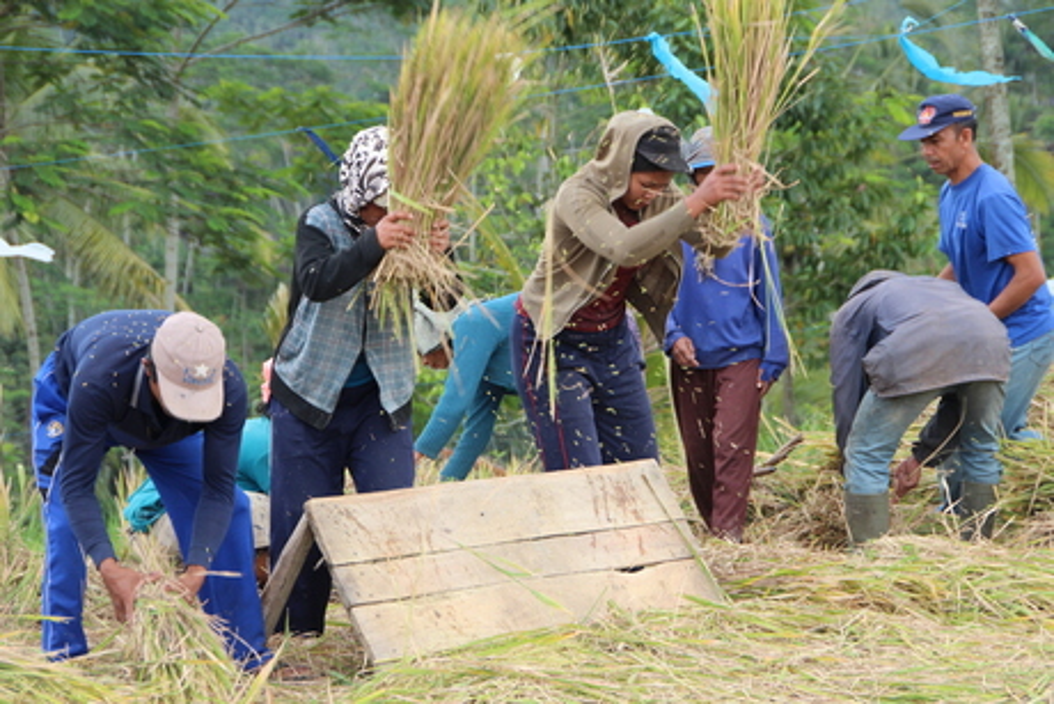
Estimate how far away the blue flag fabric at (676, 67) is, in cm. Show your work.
Edges: (647, 36), (713, 104)
Physical span ≈ 28.9 cm
Apparent span = √((713 − 647)² + (104 − 36)²) = 95 px
Focal length ≈ 2540 px
Depth = focal length × physical span ÷ apparent span = 2540 × 28.9 ÷ 95 = 772.7 cm
